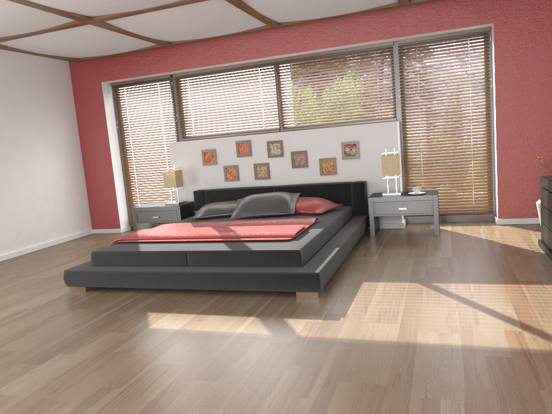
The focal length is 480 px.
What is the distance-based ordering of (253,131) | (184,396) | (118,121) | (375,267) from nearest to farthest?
(184,396) → (375,267) → (253,131) → (118,121)

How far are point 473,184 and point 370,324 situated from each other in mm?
3247

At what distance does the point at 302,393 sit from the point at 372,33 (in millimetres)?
4336

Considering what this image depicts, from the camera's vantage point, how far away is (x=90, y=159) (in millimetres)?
6793

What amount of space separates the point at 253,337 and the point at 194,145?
12.6ft

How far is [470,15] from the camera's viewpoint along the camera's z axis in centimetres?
496

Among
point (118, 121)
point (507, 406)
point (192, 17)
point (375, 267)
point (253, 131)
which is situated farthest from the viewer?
point (118, 121)

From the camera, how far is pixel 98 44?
209 inches

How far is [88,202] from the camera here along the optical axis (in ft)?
22.7

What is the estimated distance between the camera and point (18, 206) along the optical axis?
5788 mm

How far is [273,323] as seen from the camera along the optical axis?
9.51ft

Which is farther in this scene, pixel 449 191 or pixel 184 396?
pixel 449 191

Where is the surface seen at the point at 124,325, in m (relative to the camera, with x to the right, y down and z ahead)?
(-0.98, 0.77, 3.09)

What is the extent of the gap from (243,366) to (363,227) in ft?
9.54

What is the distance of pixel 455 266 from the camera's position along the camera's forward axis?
12.4ft

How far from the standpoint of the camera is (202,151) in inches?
239

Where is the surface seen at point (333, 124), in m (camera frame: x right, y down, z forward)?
(0.69, -0.99, 5.76)

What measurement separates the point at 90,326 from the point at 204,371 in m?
1.14

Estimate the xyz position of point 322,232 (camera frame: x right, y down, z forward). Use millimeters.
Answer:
(390, 217, 4045)

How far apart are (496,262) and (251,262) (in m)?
1.93

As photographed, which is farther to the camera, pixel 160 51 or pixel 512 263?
pixel 160 51

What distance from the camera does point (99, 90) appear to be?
6.57 meters

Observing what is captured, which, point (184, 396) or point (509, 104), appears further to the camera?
point (509, 104)
